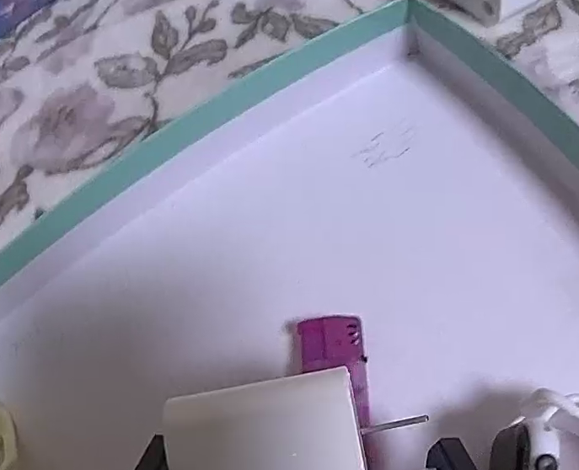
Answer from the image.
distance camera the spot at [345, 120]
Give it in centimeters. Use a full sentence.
The depth of the spot at [345, 120] is 20.6cm.
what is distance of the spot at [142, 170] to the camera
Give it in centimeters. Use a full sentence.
Along the camera's viewing axis, the spot at [142, 170] is 19.9cm out.
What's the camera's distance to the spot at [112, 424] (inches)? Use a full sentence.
In this image, the depth of the spot at [112, 424] is roughly 6.7in.
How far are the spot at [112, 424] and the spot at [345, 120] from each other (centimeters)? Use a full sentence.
The segment joining the spot at [112, 424] and the spot at [345, 120] has a length of 14.7cm.
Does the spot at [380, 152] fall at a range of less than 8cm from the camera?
no
